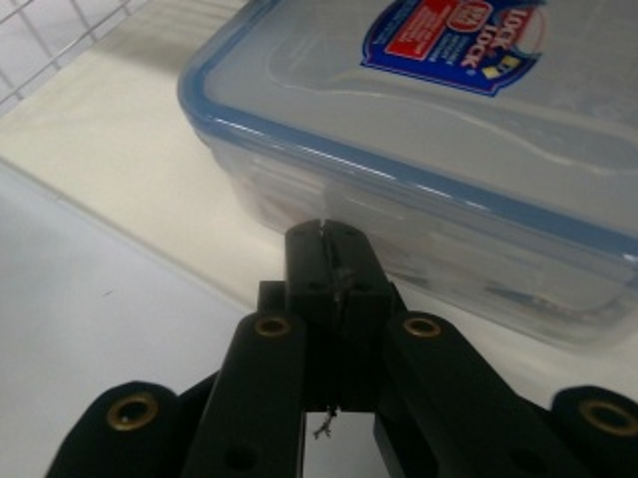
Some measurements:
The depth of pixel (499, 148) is 0.08 metres.
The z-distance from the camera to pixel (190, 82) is 0.11 metres.
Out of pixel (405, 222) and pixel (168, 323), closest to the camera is pixel (405, 222).
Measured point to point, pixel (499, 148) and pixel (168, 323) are 0.11 metres apart.
